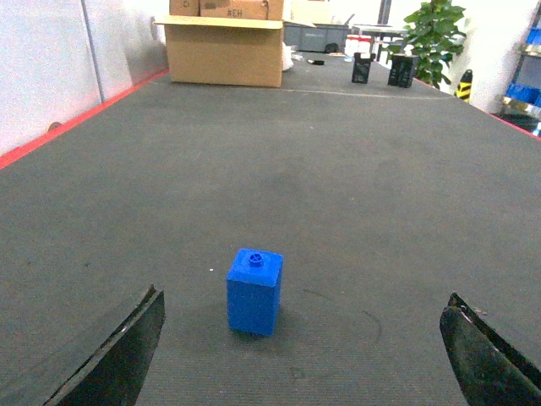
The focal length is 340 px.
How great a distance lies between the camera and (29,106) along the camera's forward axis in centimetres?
76.1

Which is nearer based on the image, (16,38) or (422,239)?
(422,239)

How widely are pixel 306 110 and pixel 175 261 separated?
2.624 ft

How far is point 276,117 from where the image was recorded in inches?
39.96

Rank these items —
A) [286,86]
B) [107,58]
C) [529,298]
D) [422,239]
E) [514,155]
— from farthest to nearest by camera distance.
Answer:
[286,86] → [107,58] → [514,155] → [422,239] → [529,298]

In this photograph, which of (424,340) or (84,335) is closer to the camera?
(84,335)

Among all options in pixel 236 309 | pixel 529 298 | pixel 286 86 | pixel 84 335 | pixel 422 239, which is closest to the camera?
pixel 84 335

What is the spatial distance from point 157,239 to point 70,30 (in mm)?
774

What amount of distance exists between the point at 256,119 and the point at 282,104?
20.2cm

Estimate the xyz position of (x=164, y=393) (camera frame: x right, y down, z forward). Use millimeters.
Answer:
(-93, 150, 279)

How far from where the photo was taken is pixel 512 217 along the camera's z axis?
1.817 feet

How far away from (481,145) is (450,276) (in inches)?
24.02

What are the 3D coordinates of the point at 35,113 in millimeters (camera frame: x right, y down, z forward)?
(-559, -226, 781)

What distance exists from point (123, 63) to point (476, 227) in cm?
122.7

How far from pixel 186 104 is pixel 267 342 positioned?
0.949m

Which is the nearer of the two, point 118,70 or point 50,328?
point 50,328

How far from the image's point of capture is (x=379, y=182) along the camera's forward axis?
65.3 centimetres

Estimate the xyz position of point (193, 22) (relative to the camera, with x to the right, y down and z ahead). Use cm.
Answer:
(-29.8, -66.8, 119.4)

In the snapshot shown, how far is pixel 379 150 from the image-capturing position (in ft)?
2.658

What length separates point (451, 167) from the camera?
2.447 feet

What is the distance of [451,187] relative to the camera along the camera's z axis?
65.0cm

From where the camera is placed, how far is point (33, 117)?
779mm

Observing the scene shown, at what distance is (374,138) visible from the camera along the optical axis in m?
0.885
